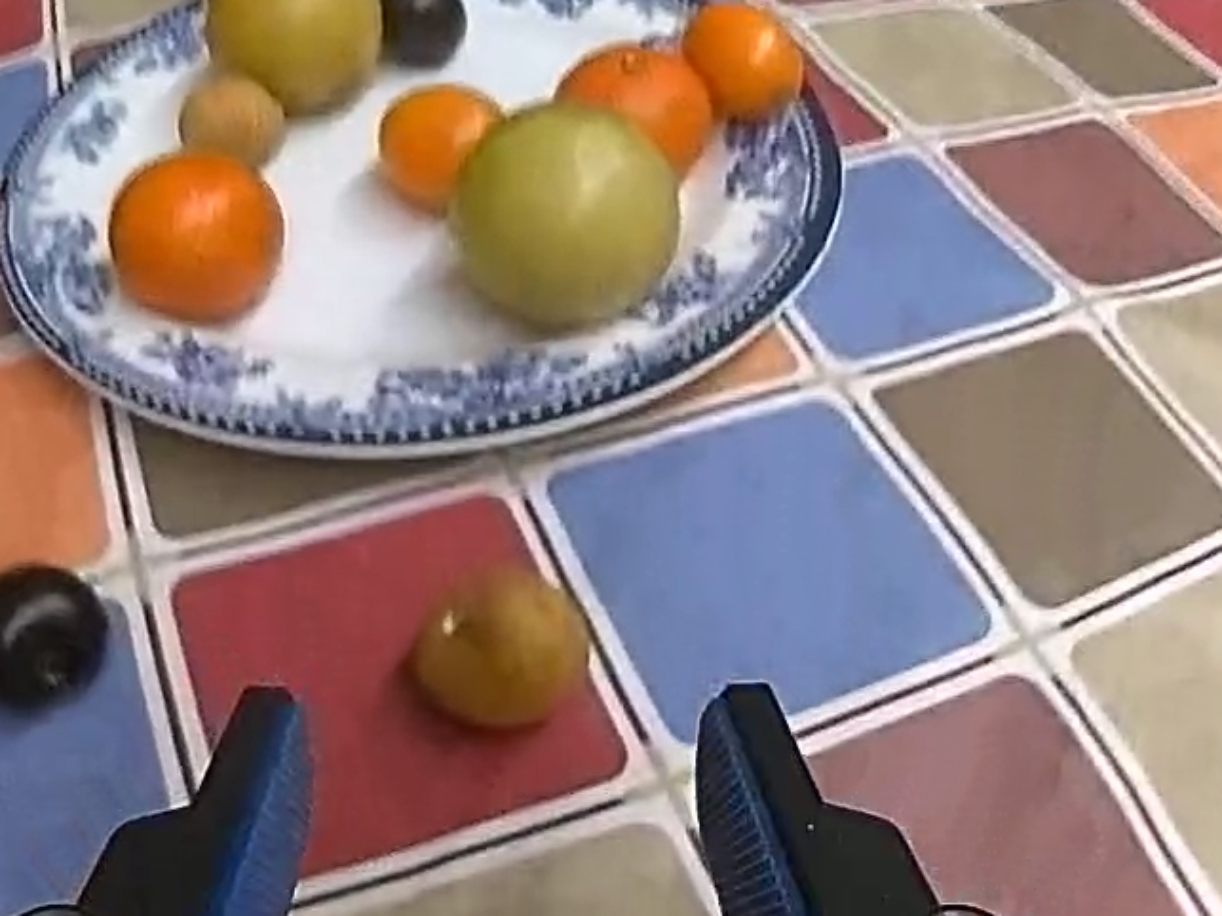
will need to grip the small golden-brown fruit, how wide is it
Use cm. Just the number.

2.9

